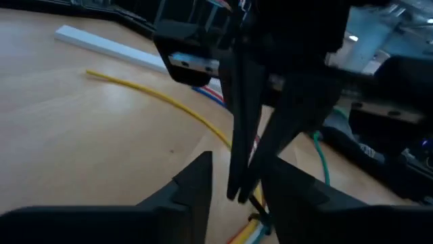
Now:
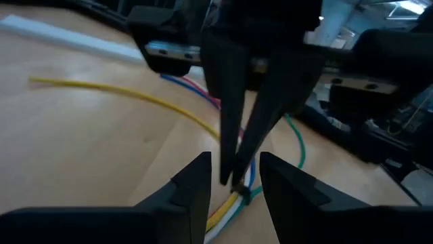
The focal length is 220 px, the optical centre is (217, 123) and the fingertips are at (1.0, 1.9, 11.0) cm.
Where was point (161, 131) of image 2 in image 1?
[187, 143]
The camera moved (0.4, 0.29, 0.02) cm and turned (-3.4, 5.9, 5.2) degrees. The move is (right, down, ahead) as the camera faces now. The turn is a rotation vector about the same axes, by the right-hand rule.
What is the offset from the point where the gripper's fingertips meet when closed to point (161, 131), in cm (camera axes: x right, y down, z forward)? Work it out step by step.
Same point in image 1: (187, 143)
Lens distortion: small
Corrected for the turn = (187, 143) rotated by (3.4, -5.9, -5.2) degrees = (165, 134)
Shift in x = 165 − 161 = 4 px, too small to triangulate
Estimated depth ≈ 22.3 cm
Right of the camera = (x − centre x) × depth ÷ focal length = (161 − 217) × 22.3 ÷ 220 = -5.7 cm
Down from the camera = (y − centre y) × depth ÷ focal length = (131 − 123) × 22.3 ÷ 220 = 0.8 cm
Offset = (right, down, depth) − fingertips = (-5.7, 0.8, 22.3) − (1.0, 1.9, 11.0) = (-6.7, -1.1, 11.3) cm
Between the fingers? no
